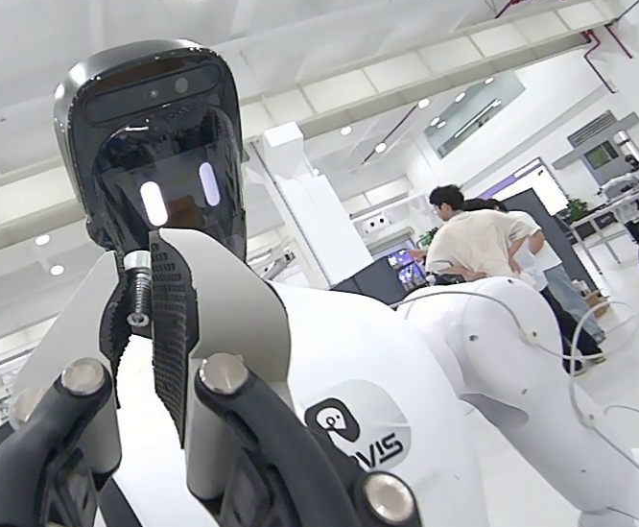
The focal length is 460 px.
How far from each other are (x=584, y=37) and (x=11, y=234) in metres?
6.89

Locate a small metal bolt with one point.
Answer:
(136, 287)

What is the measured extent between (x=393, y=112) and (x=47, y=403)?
671.7cm

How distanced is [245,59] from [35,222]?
9.385 feet

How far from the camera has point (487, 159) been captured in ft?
21.11

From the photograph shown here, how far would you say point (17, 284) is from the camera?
5.61 m

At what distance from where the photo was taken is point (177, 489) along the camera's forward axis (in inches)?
11.32

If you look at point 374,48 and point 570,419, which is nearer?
point 570,419

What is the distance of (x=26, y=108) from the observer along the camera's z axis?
3.82 metres

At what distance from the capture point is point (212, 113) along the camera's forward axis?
0.37 meters

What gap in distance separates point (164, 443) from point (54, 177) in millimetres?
4942

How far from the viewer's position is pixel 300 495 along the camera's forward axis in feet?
0.23

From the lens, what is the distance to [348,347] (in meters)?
0.36

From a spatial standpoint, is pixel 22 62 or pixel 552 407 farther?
pixel 22 62

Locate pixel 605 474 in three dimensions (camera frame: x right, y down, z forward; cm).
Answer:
(26.3, 19.7, 49.9)

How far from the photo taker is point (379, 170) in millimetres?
6716

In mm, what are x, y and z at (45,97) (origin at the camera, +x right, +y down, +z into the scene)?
(-2570, -1597, 3834)

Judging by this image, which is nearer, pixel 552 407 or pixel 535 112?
pixel 552 407
